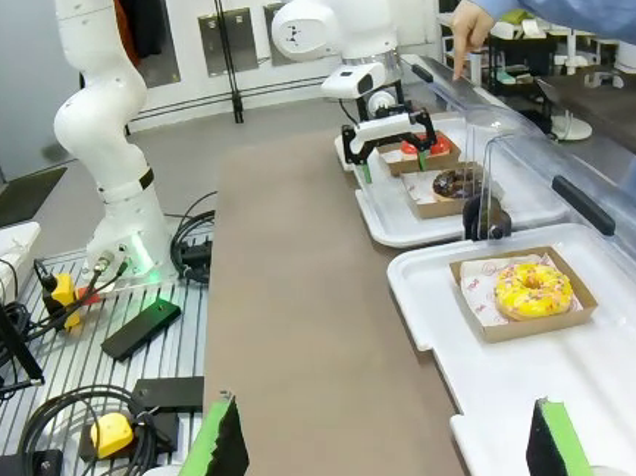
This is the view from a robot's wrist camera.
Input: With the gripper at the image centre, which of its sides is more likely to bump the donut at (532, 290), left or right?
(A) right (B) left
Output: A
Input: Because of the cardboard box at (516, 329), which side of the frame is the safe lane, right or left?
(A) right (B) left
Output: B
